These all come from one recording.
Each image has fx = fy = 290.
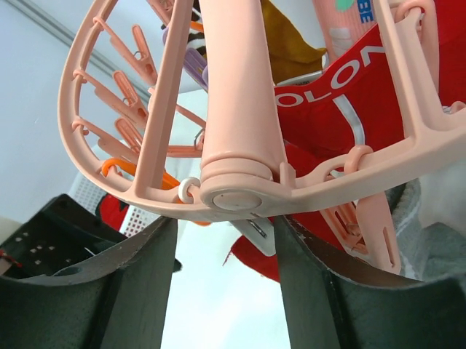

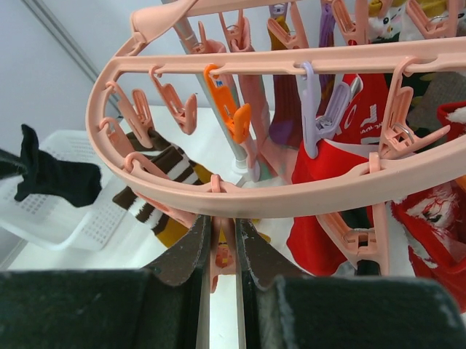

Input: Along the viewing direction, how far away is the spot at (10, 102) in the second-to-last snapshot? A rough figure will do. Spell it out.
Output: seventy centimetres
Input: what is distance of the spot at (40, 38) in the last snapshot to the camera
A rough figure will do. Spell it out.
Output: seventy-four centimetres
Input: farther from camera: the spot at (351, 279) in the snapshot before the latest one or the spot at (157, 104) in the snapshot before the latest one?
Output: the spot at (157, 104) in the snapshot before the latest one
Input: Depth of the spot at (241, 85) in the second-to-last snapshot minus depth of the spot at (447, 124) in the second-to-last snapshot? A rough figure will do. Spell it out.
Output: three centimetres
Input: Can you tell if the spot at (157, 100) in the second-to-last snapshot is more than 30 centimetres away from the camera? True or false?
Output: false
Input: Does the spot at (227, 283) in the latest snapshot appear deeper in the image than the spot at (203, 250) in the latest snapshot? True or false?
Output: true
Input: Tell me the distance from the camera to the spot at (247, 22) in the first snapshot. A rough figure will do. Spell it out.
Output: fourteen centimetres
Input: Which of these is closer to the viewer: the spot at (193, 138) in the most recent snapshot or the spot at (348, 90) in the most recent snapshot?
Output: the spot at (348, 90) in the most recent snapshot
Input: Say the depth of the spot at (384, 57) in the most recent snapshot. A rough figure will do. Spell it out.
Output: fourteen centimetres
